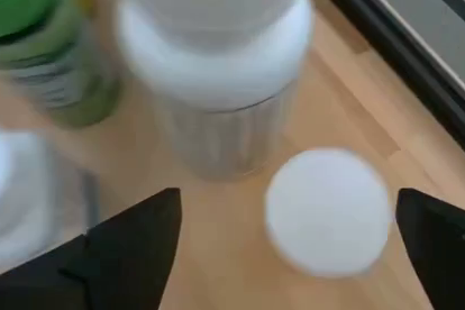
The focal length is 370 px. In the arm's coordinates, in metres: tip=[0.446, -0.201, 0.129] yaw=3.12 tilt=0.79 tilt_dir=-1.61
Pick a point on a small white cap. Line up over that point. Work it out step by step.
Small white cap: at (326, 210)
Going straight down, the gripper lands at: (288, 215)
Gap right in the image ≈ 0.013 m
Gap up in the image ≈ 0.001 m
Image right, in the arm's axes = (cos(yaw), sin(yaw)) = (cos(3.12), sin(3.12)) = (-1.000, 0.022)
Image up, in the arm's axes = (-sin(yaw), cos(yaw)) = (-0.022, -1.000)
Move = gap right × image right + gap up × image up = 0.013 × (-1.000, 0.022) + 0.001 × (-0.022, -1.000) = (-0.013, -0.001) m
New position = tip + move = (0.446, -0.201) + (-0.013, -0.001) = (0.433, -0.202) m
Distance to move = √((-0.013)² + (-0.001)²) = 0.013 m
Lined up to begin with (within 0.02 m)? 0.013 < 0.02, so yes
